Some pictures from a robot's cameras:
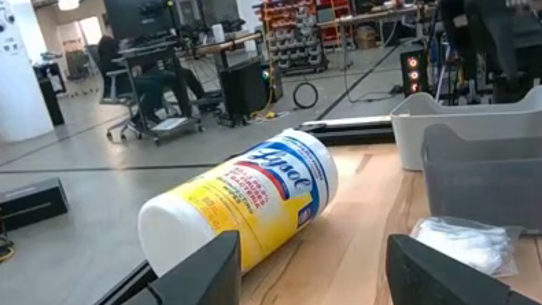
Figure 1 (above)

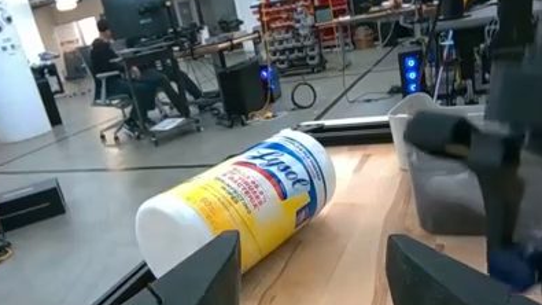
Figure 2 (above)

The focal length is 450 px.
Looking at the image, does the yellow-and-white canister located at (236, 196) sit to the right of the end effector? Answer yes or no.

No.

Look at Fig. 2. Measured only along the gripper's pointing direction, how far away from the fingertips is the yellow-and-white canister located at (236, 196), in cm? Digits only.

29.9

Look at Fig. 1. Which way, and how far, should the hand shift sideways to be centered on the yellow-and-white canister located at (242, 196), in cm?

left 4.2

